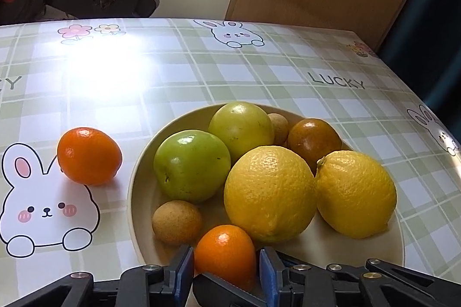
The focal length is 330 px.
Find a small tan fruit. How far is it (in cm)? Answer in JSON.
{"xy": [177, 221], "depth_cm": 17.8}
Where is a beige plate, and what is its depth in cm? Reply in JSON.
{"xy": [321, 247], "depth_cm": 21.8}
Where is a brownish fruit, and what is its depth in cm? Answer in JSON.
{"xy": [312, 139], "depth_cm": 23.4}
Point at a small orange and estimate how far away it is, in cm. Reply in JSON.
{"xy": [88, 155], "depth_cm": 18.7}
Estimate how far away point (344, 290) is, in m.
0.092
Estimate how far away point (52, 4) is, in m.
0.893
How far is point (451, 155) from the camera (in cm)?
36.0
